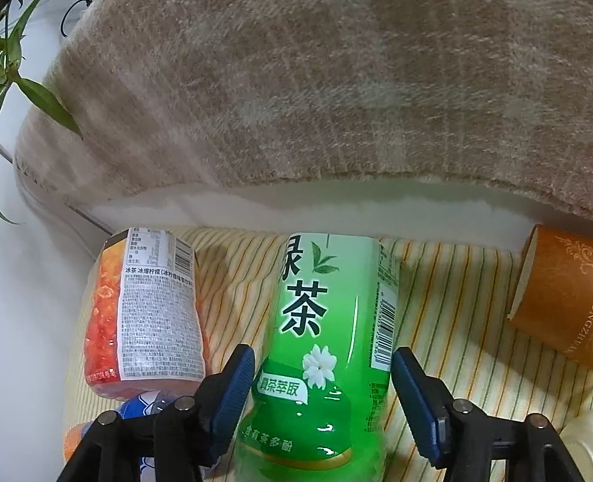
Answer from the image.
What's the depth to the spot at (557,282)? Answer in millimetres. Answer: 111 millimetres
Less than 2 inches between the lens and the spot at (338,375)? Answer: no
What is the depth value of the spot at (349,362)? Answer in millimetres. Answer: 88 millimetres
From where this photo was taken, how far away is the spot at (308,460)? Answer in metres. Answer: 0.071 metres
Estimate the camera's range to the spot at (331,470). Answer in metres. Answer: 0.068 metres
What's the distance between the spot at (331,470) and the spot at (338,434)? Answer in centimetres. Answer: 1.4 centimetres
